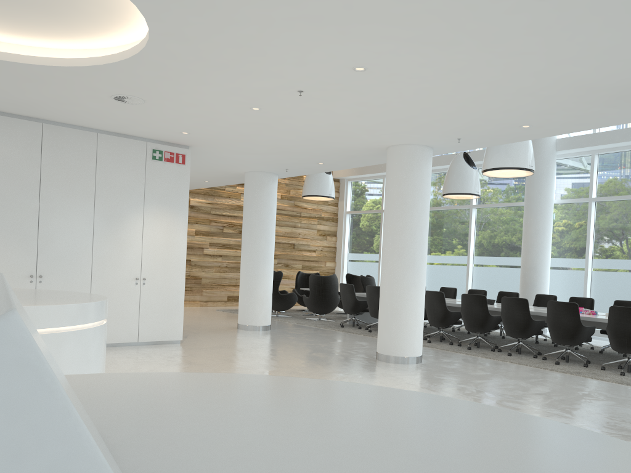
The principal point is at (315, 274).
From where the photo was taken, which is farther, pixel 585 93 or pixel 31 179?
pixel 31 179

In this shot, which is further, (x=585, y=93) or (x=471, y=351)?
(x=471, y=351)

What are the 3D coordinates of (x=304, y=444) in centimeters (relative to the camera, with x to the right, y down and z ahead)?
(-2, 32, 104)

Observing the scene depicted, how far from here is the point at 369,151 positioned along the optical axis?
8316mm

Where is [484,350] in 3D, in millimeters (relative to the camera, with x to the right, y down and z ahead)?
(2922, 1310, 9441)

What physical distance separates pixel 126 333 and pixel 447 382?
15.2 feet

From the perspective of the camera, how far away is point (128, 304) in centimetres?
806

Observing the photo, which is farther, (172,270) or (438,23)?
(172,270)

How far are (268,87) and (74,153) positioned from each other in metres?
3.51

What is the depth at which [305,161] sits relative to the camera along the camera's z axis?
9308 mm

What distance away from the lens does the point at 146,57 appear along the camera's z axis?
191 inches

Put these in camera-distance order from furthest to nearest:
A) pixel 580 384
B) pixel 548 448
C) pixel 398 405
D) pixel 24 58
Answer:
1. pixel 580 384
2. pixel 24 58
3. pixel 398 405
4. pixel 548 448

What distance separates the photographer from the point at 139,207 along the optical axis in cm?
810

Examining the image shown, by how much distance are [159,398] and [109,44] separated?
4.81m

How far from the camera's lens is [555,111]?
5.84m

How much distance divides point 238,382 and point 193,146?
7.61 m

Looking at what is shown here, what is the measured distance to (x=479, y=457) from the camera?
1.01m

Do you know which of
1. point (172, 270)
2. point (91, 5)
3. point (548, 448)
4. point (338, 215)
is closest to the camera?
point (548, 448)

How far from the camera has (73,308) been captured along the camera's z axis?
146 inches

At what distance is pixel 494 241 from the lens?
1461 cm

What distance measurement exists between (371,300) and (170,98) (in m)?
6.45

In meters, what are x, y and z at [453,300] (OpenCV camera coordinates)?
(2.88, 0.55, 11.43)

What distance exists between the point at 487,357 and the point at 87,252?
20.4 feet
